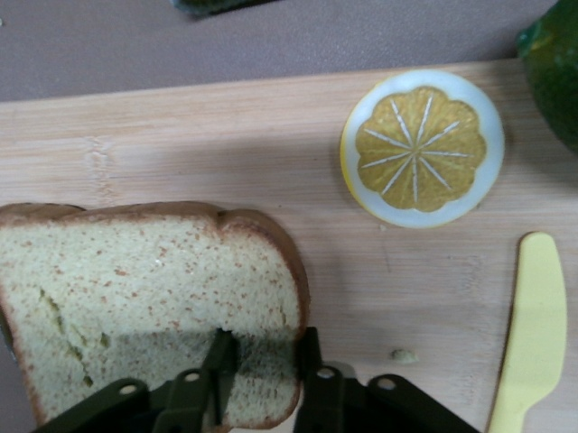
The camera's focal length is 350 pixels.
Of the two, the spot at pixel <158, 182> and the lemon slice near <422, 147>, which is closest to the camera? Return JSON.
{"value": "lemon slice near <422, 147>"}
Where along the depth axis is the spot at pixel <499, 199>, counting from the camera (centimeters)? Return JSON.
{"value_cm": 13.2}
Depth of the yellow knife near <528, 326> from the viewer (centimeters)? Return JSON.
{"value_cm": 14.3}
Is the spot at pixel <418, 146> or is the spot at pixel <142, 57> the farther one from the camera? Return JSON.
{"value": "spot at pixel <142, 57>"}
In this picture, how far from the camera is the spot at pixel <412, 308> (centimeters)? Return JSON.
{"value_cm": 15.0}
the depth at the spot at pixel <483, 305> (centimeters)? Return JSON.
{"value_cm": 14.5}
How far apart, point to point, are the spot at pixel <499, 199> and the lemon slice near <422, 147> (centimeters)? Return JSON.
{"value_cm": 3.7}
